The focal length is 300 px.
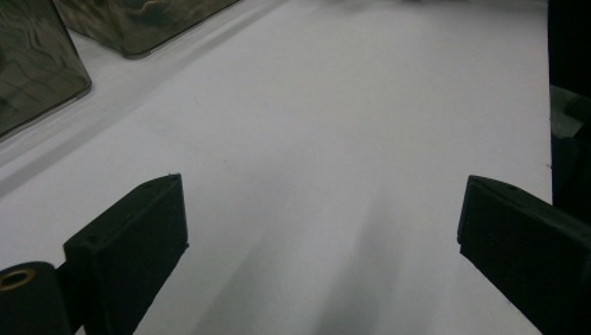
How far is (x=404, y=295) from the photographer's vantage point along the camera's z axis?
12.9cm

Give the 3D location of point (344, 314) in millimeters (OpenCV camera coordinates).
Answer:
(20, 59, 121)

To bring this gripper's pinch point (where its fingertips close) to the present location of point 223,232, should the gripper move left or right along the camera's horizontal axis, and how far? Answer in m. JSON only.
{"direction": "left", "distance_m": 0.042}

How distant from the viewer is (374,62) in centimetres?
23.7

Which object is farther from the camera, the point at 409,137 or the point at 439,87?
the point at 439,87

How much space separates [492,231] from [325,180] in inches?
3.58

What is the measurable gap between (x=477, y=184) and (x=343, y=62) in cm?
17.3

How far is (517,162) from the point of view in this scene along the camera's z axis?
185mm

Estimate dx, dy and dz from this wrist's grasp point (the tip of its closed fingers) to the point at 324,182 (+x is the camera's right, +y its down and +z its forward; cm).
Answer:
(0.5, 0.0, 4.7)

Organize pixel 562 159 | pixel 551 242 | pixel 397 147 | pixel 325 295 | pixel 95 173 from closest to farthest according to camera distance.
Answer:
pixel 551 242 → pixel 325 295 → pixel 95 173 → pixel 397 147 → pixel 562 159

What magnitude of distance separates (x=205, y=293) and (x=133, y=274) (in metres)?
0.061

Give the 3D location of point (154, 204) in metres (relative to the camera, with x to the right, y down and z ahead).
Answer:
(-0.034, 0.009, 0.072)

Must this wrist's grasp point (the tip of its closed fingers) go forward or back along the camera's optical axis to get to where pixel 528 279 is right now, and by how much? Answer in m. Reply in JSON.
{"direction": "back", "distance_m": 0.045}

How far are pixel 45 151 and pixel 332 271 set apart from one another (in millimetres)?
155

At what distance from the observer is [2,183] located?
13.9 cm

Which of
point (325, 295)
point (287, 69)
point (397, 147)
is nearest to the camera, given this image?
point (325, 295)

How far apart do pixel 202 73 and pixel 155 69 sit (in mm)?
31

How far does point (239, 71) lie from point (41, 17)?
10.6cm

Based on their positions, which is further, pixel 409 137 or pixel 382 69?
pixel 382 69

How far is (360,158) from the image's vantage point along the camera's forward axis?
0.174 metres

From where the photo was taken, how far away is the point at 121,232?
6.1cm

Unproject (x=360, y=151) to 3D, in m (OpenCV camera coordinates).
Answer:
(0.038, -0.009, 0.177)

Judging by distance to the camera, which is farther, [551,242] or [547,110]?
[547,110]

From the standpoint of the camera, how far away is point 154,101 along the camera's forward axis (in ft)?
0.602

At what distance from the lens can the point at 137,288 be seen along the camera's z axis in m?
0.067

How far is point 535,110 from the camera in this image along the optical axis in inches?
8.65

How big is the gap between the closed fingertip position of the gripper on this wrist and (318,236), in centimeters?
3.7
